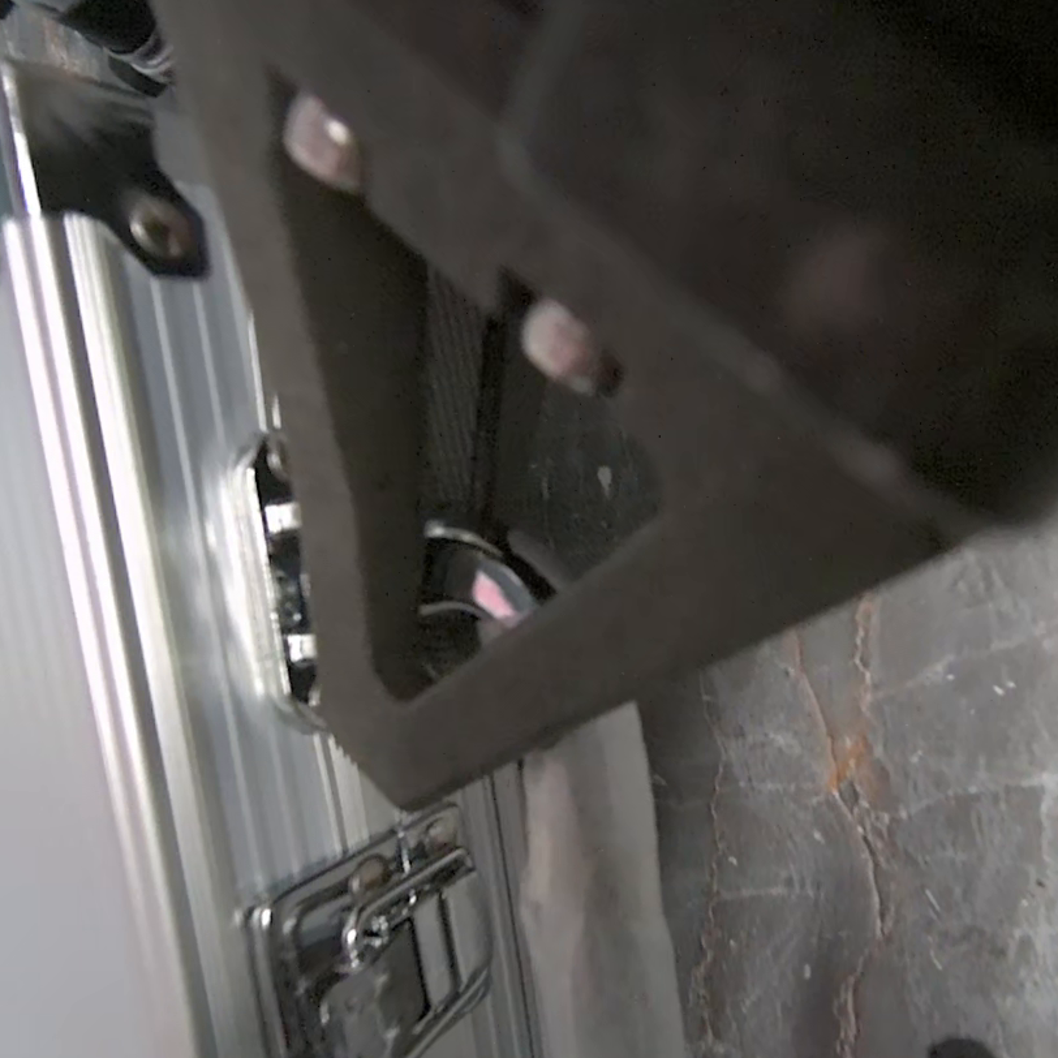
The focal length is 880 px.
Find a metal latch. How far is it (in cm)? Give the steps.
Location: (377, 940)
Edge pixels: (334, 864), (434, 1039)
Size in the image = √((434 - 334)² + (1039 - 864)²) = 202 px
Actual size ≈ 2.6 cm
Depth = focal length · actual size / size in the image = 880 · 2.6 / 202 = 11.3 cm
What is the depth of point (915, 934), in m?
0.143
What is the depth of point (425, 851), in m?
0.115
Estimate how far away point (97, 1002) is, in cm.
10.6
